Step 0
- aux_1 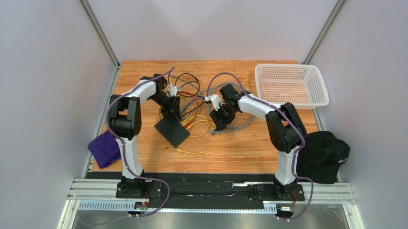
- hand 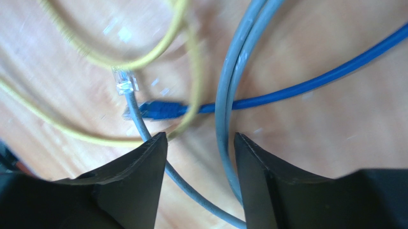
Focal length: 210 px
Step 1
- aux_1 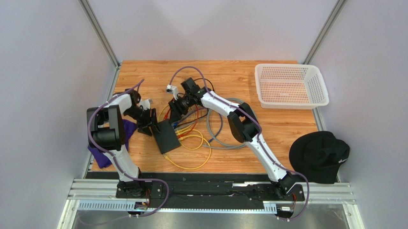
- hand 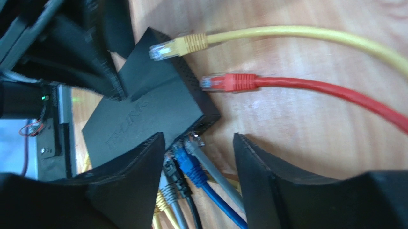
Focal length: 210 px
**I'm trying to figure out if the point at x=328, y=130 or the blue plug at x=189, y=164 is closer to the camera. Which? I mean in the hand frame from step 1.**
The point at x=328, y=130 is closest.

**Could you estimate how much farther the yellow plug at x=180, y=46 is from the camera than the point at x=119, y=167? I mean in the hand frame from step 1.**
Looks like 2.7 inches.

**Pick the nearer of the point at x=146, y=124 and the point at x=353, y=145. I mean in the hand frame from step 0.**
The point at x=353, y=145 is the nearer one.

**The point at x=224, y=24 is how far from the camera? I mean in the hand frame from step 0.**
Depth: 4.9 inches.

